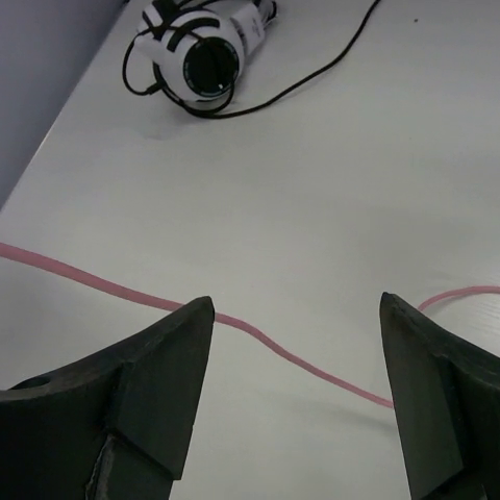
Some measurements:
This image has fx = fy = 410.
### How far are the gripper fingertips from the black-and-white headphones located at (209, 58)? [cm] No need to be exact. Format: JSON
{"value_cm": 39}

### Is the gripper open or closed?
It is open.

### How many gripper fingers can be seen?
There are two gripper fingers in view.

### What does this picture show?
A dark gripper is over a pale surface with a pink cord running across it and a black-and-white object with a black cable near the top.

